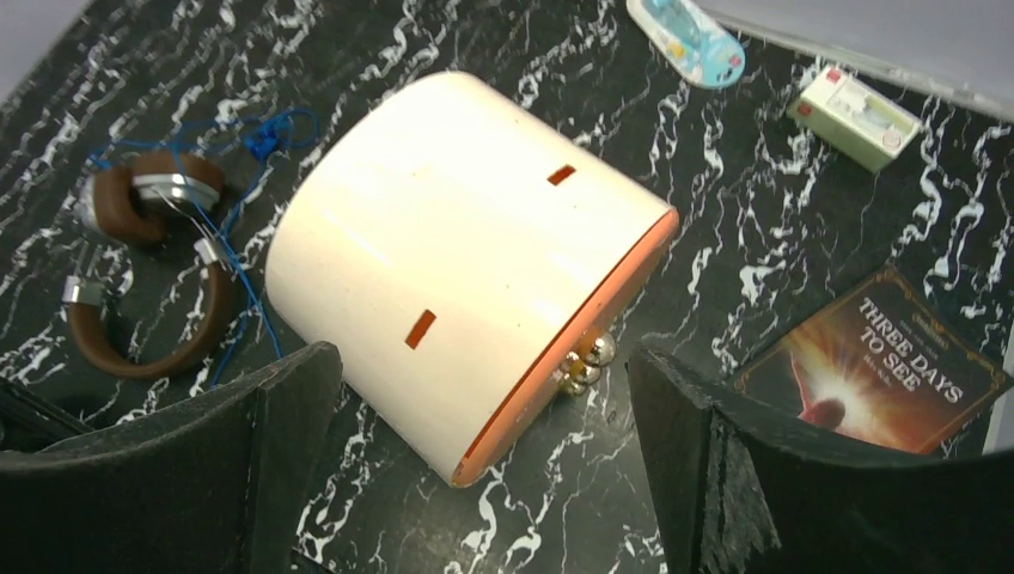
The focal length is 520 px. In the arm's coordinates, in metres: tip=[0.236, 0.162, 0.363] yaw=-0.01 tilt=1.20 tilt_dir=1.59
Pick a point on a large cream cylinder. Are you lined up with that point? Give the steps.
Large cream cylinder: at (470, 244)
Going straight down, the gripper lands at: (505, 399)
Error right in the image ≈ -0.017 m
Error up in the image ≈ 0.077 m
Image right, in the arm's axes = (cos(yaw), sin(yaw)) = (cos(-0.01), sin(-0.01)) = (1.000, -0.010)
Image up, in the arm's axes = (-sin(yaw), cos(yaw)) = (0.010, 1.000)
Move = error right × image right + error up × image up = -0.017 × (1.000, -0.010) + 0.077 × (0.010, 1.000) = (-0.016, 0.077) m
New position = tip + move = (0.236, 0.162) + (-0.016, 0.077) = (0.220, 0.239) m
Distance to move = √((-0.016)² + 0.077²) = 0.079 m
Lined up (within 0.02 m)? 0.079 ≥ 0.02, so no
